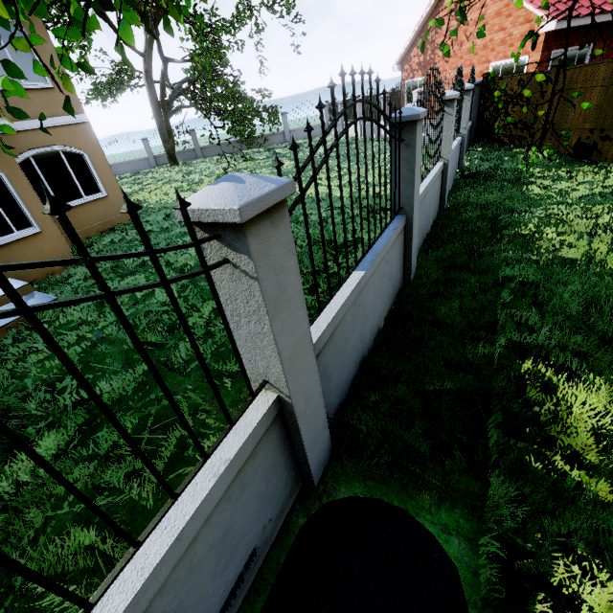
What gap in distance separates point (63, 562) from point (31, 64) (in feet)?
38.7

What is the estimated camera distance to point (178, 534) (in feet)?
4.91

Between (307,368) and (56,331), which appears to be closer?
(307,368)

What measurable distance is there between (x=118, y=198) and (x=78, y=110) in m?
2.62

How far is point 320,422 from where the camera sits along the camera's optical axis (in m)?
2.61

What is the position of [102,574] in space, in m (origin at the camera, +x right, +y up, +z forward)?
(-1.57, -2.07, 2.37)

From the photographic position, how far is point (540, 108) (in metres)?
9.98

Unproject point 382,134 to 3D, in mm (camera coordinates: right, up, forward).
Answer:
(4631, 10456, 18641)

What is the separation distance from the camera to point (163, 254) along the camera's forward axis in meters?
7.60

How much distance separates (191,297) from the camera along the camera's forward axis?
5.46 m

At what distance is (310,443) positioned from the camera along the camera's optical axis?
8.18ft

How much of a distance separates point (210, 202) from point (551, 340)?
408 centimetres

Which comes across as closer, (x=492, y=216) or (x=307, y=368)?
(x=307, y=368)

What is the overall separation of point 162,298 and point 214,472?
14.8 ft

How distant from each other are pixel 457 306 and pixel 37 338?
6.66 metres

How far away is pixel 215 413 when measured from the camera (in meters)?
3.29

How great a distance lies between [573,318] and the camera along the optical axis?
12.7 ft

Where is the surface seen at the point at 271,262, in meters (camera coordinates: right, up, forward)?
(-0.19, 0.23, 1.65)

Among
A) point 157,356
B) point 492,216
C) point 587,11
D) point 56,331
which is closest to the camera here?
point 157,356

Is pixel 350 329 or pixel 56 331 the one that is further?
pixel 56 331

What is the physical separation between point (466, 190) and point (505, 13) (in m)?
10.1

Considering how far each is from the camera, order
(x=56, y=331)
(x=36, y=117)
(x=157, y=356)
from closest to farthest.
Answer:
1. (x=157, y=356)
2. (x=56, y=331)
3. (x=36, y=117)

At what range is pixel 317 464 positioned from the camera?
8.84 ft
